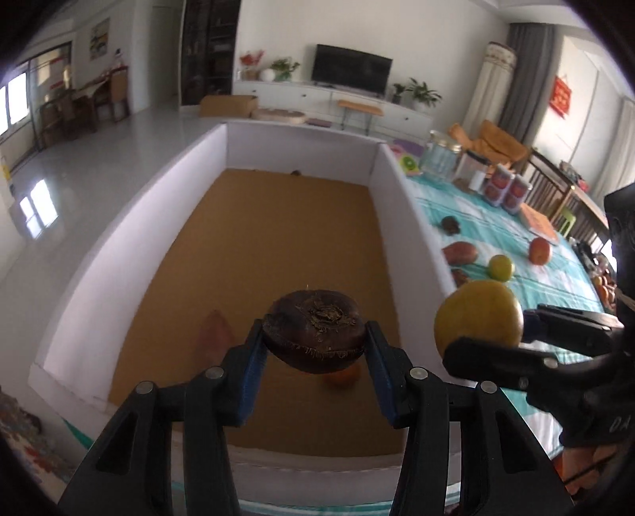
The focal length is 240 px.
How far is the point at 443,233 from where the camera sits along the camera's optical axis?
15.95 inches

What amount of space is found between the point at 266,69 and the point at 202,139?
2703mm

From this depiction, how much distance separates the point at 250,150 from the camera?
407mm

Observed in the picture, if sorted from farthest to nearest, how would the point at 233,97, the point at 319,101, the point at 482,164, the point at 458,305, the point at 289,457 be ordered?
the point at 319,101 → the point at 233,97 → the point at 482,164 → the point at 289,457 → the point at 458,305

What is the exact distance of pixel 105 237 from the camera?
154 millimetres

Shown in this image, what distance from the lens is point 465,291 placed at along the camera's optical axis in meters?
0.096

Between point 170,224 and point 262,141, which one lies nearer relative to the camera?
point 170,224

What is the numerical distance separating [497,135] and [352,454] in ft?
9.042

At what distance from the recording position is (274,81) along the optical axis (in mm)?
2198

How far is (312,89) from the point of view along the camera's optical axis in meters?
2.179

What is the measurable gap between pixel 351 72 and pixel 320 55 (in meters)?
0.392

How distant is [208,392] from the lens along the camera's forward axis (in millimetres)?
63

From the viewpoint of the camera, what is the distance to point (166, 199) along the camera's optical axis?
0.243 metres

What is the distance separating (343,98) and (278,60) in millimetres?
906

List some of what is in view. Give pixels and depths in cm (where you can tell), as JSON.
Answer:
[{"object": "red-orange fruit", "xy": [540, 251]}, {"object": "dark brown round fruit", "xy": [316, 332], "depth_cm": 9.5}, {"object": "orange fruit", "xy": [343, 377], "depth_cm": 20.6}, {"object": "white-walled box", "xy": [278, 254], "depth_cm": 29.8}]

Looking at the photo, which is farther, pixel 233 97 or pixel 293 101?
pixel 293 101

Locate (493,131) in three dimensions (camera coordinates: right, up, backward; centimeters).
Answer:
(181.7, 133.1, -171.5)

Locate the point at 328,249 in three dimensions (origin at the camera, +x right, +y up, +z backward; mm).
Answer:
(18, 18, -318)
